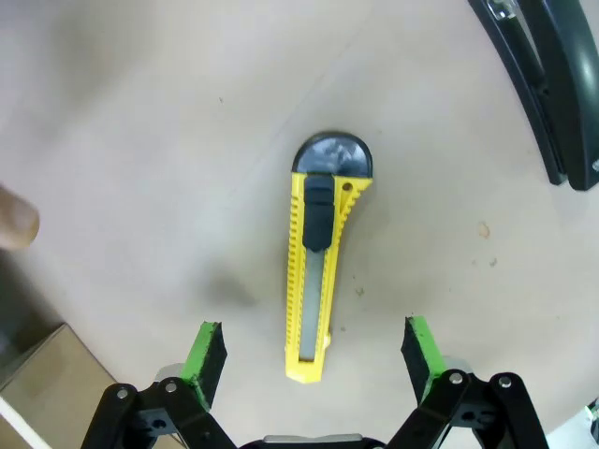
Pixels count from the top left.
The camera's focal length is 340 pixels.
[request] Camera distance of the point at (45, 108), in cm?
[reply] ~15.1cm.
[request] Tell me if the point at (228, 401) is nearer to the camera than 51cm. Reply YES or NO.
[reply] YES.
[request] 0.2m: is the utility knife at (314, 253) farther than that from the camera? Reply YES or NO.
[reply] NO.
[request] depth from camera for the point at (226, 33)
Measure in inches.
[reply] ~5.5in.
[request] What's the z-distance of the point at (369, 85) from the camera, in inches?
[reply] ~5.8in.
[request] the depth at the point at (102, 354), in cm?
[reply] ~20.6cm.
